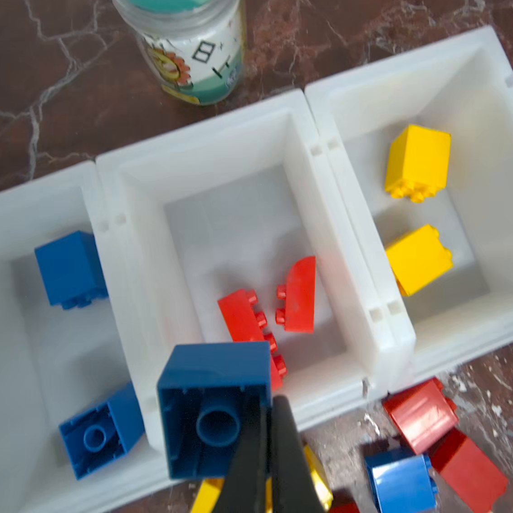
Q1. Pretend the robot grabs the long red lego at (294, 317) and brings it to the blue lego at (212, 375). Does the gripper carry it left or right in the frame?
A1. left

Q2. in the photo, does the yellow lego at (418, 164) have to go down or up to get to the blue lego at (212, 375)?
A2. down

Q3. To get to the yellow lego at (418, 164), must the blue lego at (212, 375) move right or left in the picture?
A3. right

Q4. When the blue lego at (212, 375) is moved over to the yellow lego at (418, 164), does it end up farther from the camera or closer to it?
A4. farther

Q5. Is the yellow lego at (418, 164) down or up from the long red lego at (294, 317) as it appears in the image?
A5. up

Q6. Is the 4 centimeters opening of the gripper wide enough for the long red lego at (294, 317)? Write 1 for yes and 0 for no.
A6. 1

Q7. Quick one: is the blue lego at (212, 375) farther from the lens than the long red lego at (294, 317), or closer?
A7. closer

